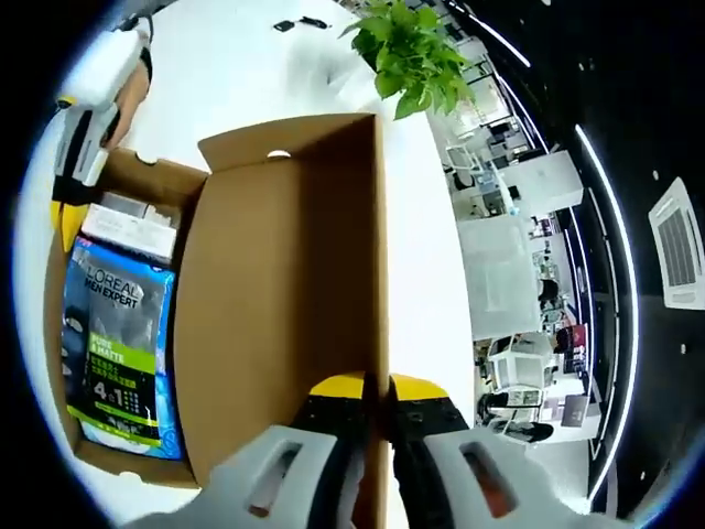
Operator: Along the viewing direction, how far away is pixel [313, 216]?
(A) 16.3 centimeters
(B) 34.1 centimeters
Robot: (A) 16.3 centimeters
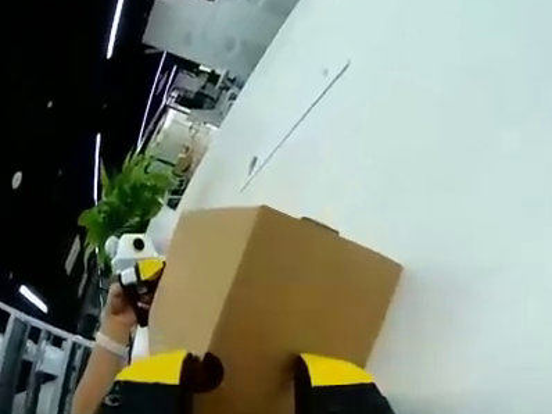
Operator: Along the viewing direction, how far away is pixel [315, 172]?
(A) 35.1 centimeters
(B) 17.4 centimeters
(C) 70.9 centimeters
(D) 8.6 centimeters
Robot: (A) 35.1 centimeters
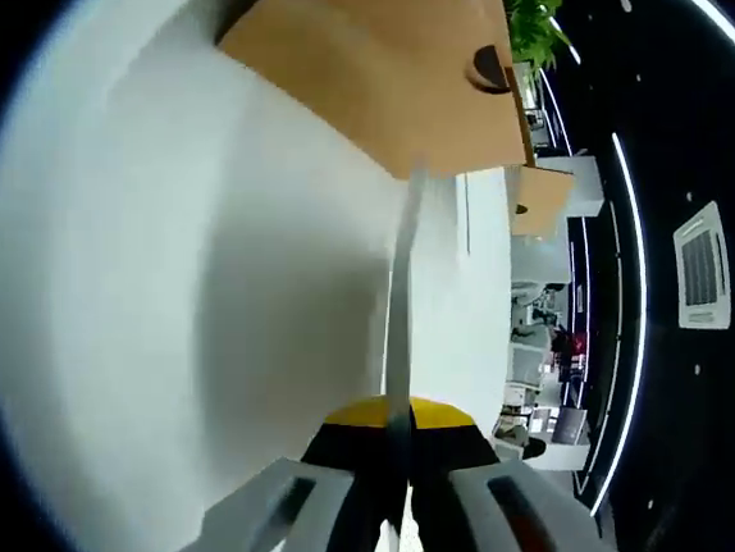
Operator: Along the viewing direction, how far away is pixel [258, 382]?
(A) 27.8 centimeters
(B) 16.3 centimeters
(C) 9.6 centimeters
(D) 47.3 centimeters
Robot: (C) 9.6 centimeters
